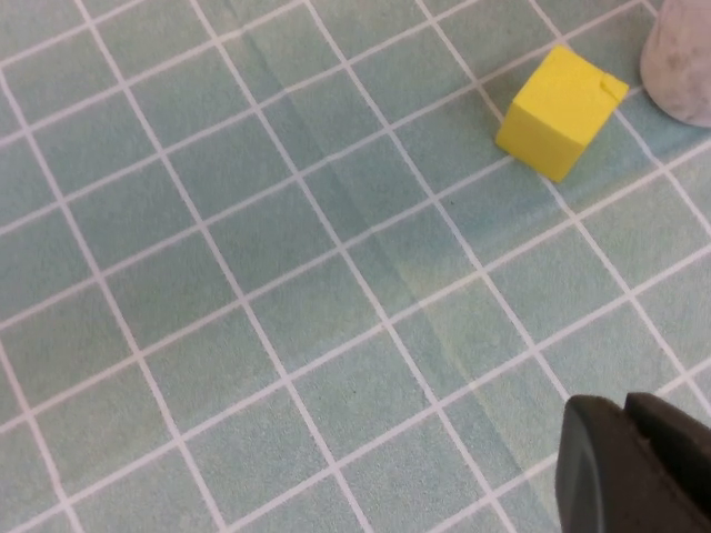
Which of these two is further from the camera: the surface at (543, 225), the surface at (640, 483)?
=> Of the two, the surface at (543, 225) and the surface at (640, 483), the farther is the surface at (543, 225).
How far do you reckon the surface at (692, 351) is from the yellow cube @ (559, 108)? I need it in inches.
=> The distance separating the surface at (692, 351) and the yellow cube @ (559, 108) is roughly 4.5 inches.
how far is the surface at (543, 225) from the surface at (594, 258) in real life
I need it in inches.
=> In the real scene, the surface at (594, 258) and the surface at (543, 225) are separated by 1.0 inches, point to point.
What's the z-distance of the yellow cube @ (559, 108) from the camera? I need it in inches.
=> The picture puts the yellow cube @ (559, 108) at a depth of 10.9 inches.
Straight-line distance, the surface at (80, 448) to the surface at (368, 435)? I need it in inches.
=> The direct distance between the surface at (80, 448) and the surface at (368, 435) works out to 4.5 inches.
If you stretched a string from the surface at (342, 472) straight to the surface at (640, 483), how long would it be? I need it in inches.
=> The 3D distance between the surface at (342, 472) and the surface at (640, 483) comes to 7.6 inches.
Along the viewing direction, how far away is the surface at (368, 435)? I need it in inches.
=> The surface at (368, 435) is at a depth of 10.7 inches.
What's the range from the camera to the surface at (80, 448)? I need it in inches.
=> In this image, the depth of the surface at (80, 448) is roughly 10.6 inches.
